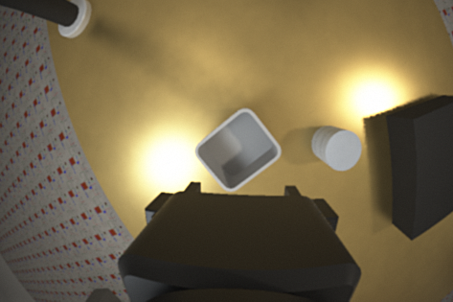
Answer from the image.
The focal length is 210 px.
- Lateral offset, tool tip to the cylinder, in centimetres? No need to be exact.
- Right: 13 cm.
- Approach-axis distance from fingertips to the cylinder, please. Measure in centimetres. No need to be exact.
- 13 cm.
- Which one's closer to my fingers, the bin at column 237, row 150 or the box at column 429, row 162?
- The bin.
